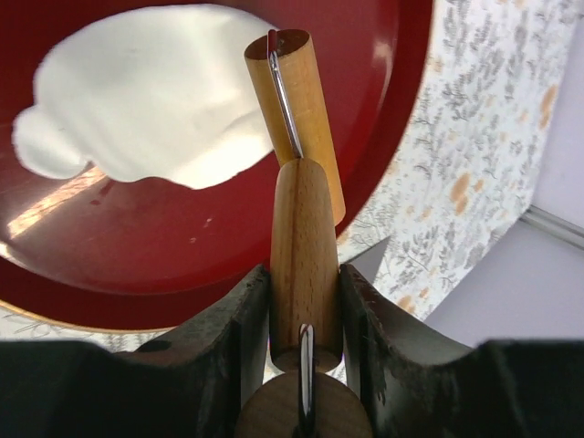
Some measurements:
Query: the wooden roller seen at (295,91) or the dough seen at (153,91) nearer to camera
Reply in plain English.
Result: Depth-wise, of the wooden roller seen at (295,91) and the dough seen at (153,91), the nearer is the wooden roller.
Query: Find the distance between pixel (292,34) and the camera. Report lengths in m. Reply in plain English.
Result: Pixel (292,34) sits 0.161 m from the camera.
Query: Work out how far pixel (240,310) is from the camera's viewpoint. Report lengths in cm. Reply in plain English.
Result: The distance from the camera to pixel (240,310) is 9.7 cm.
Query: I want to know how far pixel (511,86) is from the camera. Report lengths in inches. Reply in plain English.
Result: Measured from the camera, pixel (511,86) is 17.6 in away.
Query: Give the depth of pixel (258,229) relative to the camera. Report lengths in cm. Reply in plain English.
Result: The distance from the camera to pixel (258,229) is 28.9 cm.
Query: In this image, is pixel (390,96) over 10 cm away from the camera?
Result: Yes.
